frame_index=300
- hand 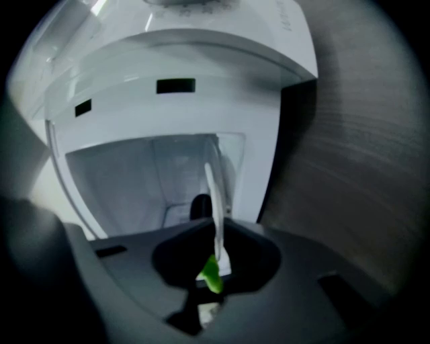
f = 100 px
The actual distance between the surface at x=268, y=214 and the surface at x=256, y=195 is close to 41 mm.
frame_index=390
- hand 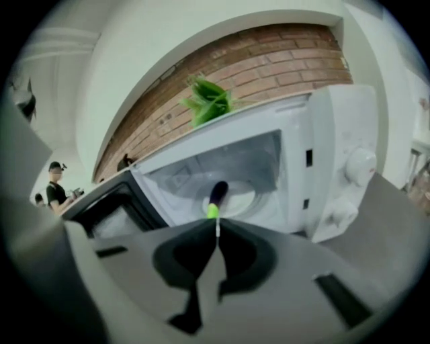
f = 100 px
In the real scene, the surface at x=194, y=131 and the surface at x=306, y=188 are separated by 172 mm, point to point.
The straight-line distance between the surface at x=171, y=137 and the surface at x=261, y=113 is 593 mm.
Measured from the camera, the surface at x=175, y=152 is 147 mm away.
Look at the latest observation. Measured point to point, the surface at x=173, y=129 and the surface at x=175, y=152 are 490 mm apart.
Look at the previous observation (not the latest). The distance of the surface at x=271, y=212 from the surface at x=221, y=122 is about 115 mm.
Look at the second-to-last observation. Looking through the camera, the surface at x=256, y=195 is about 101 mm away.
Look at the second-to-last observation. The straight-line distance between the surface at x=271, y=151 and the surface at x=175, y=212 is 404 mm.
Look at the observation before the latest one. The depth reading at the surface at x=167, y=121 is 55 mm.
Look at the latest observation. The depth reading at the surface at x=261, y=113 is 93 mm.
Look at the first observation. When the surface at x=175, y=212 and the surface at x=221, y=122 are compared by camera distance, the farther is the surface at x=175, y=212.
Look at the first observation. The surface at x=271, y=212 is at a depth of 110 mm.
